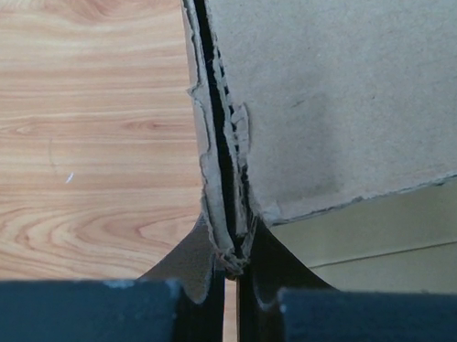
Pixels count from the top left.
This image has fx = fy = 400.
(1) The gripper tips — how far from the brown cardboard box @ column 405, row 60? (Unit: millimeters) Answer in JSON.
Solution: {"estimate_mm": 92}
